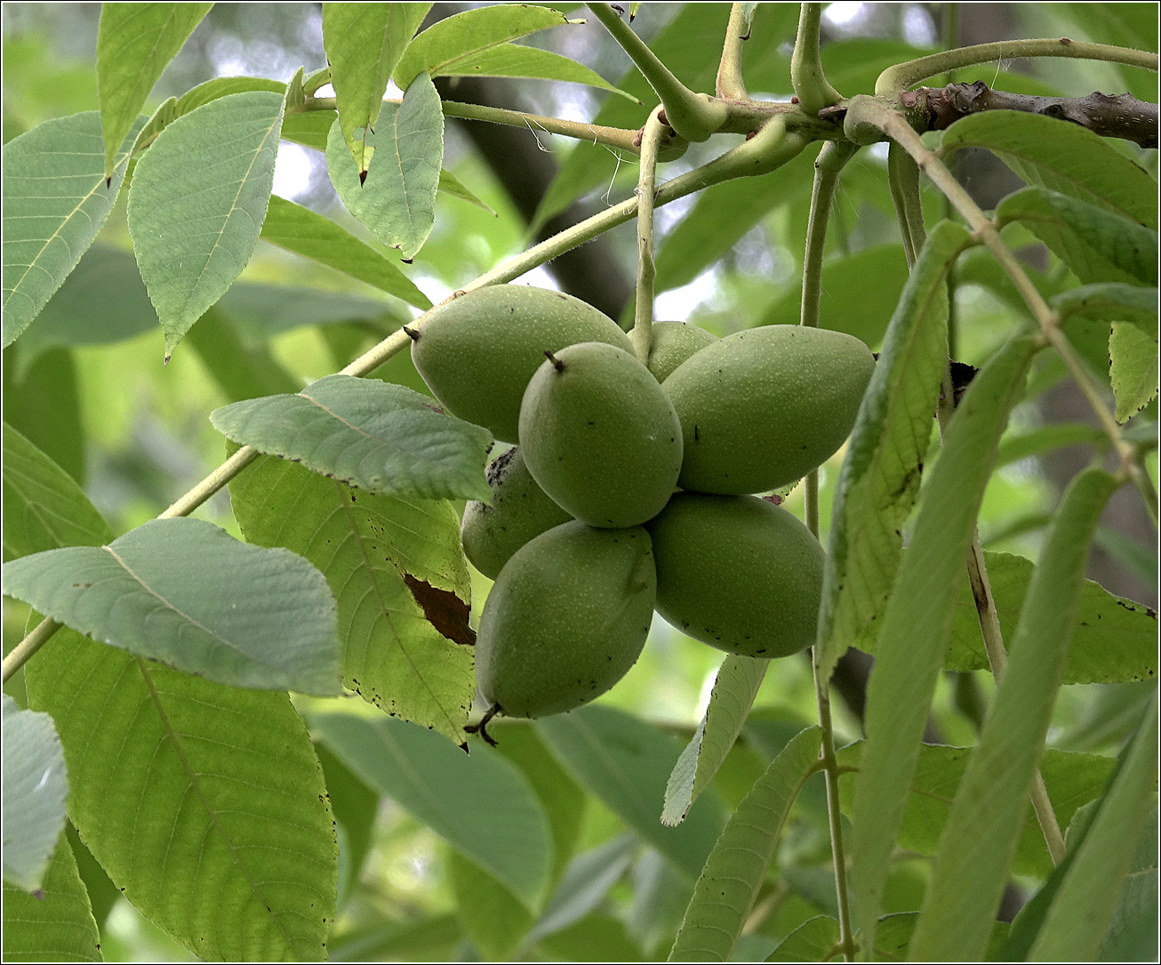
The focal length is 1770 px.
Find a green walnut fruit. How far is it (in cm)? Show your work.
Location: (501, 348)
Edge pixels: (425, 380), (596, 310)
Apparent size = √((596 - 425)² + (380 - 310)²) = 185 px
Actual size ≈ 4.3 cm
Depth = focal length × actual size / apparent size = 1770 × 4.3 / 185 = 41.1 cm
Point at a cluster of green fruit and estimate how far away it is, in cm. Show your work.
Location: (636, 485)
Edge pixels: (465, 543), (858, 405)
Apparent size = √((858 - 465)² + (543 - 405)²) = 417 px
Actual size ≈ 9.6 cm
Depth = focal length × actual size / apparent size = 1770 × 9.6 / 417 = 40.7 cm
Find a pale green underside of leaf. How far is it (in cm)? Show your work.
Location: (923, 620)
Edge pixels: (858, 922), (1012, 341)
Apparent size = √((1012 - 858)² + (922 - 341)²) = 601 px
Actual size ≈ 11.3 cm
Depth = focal length × actual size / apparent size = 1770 × 11.3 / 601 = 33.3 cm
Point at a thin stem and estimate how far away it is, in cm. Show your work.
Location: (647, 237)
Edge pixels: (642, 363), (659, 105)
Apparent size = √((659 - 642)² + (363 - 105)²) = 259 px
Actual size ≈ 6.3 cm
Depth = focal length × actual size / apparent size = 1770 × 6.3 / 259 = 43.1 cm
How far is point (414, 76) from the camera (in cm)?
46.5
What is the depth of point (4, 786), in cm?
34.4
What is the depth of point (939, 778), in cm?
46.2
